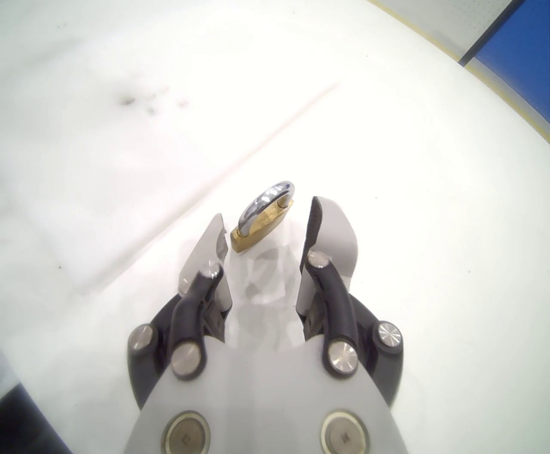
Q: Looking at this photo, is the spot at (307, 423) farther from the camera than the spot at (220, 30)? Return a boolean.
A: false
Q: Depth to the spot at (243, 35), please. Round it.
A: Roughly 9 inches from the viewpoint.
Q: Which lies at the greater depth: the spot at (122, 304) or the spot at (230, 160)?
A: The spot at (230, 160) is more distant.
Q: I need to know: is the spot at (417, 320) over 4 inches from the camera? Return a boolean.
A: true
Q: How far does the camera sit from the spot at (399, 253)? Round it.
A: Close to 7 inches.
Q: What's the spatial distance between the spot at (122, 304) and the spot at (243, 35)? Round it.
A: Around 12 inches, point to point.
